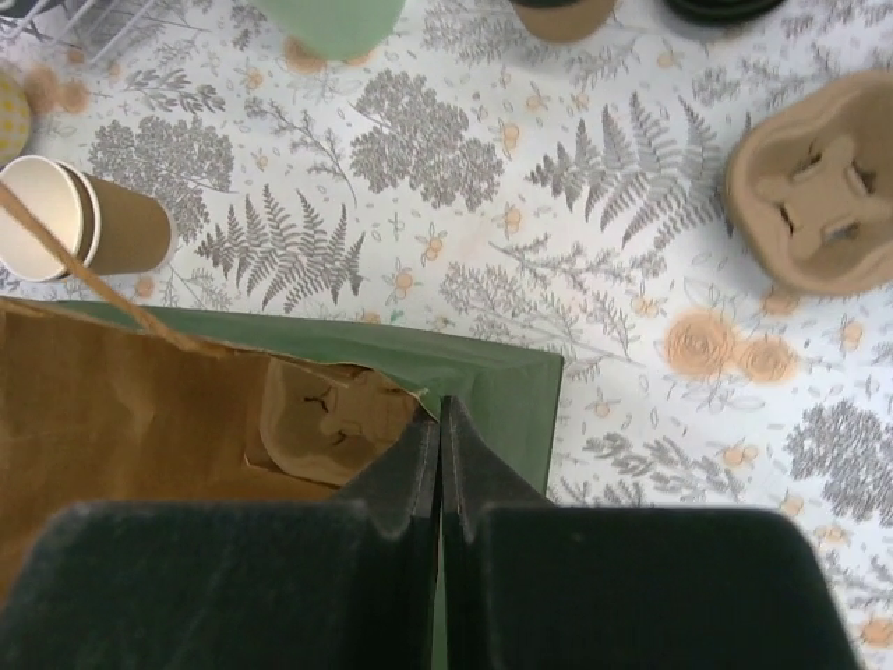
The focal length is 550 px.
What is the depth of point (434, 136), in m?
0.404
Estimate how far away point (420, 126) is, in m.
0.406
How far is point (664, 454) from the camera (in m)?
0.375
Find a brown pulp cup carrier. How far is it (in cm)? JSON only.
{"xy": [811, 173], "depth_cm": 32.1}
